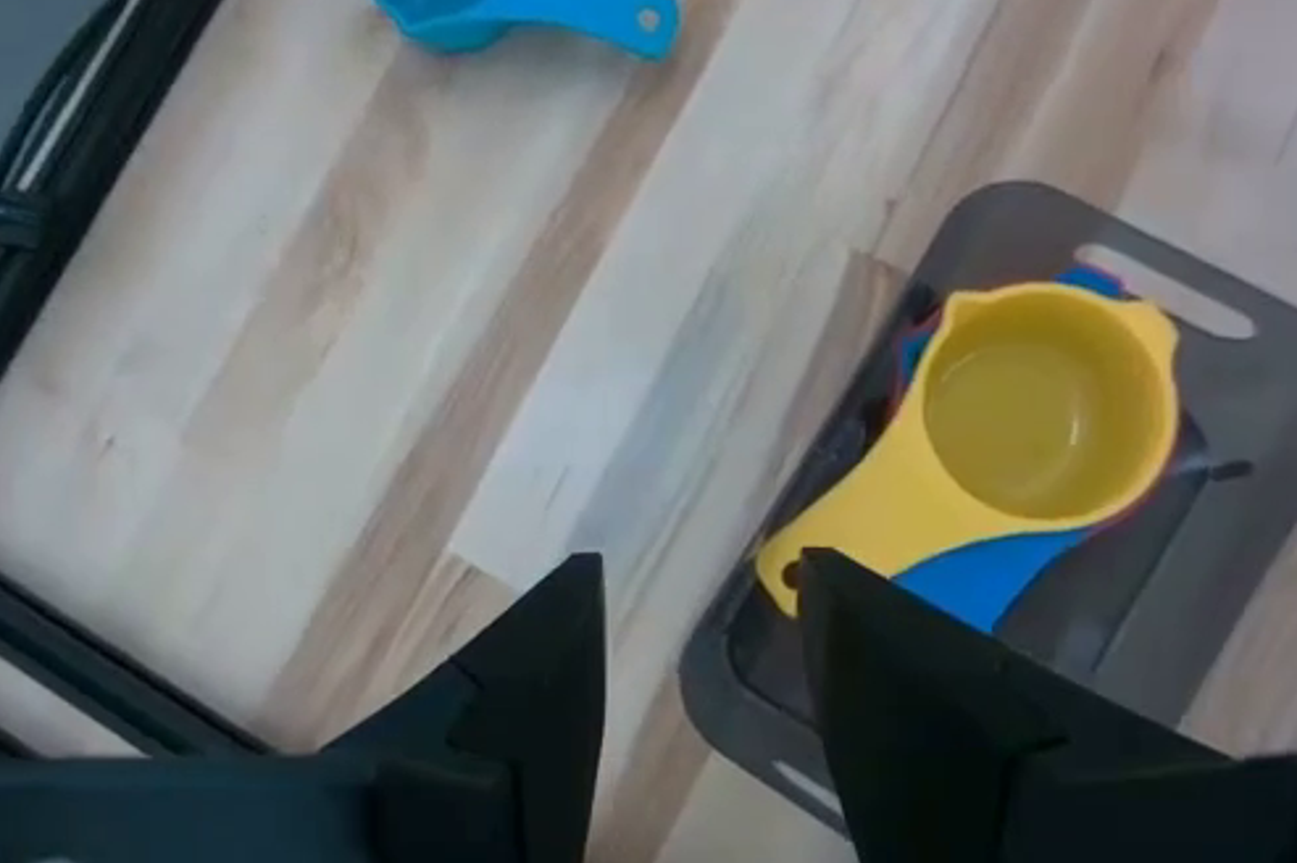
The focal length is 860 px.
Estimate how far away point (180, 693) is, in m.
0.352
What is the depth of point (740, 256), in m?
0.351
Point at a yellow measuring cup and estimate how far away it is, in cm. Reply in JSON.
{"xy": [1024, 445], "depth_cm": 30.9}
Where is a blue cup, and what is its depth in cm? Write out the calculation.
Location: (445, 11)
Endpoints: (376, 1), (676, 9)
Span in pixels = sqrt((676 - 376)**2 + (9 - 1)**2) = 300 px
Physical span ~ 12.6 cm
Depth = focal length * physical span / span in pixels = 860 * 12.6 / 300 = 36.1 cm
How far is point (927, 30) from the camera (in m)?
0.354
